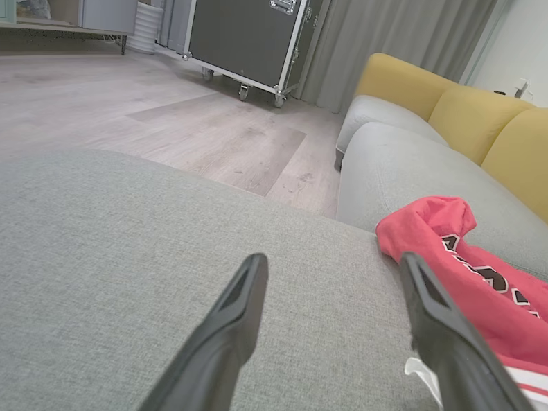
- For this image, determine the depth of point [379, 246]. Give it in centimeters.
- 35.2 cm
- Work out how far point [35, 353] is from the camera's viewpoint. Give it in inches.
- 6.9 in
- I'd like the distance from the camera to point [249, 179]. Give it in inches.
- 54.6 in
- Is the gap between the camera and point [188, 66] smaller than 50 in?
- No
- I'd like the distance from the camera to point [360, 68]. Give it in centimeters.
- 332.0 cm
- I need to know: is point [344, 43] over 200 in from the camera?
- No
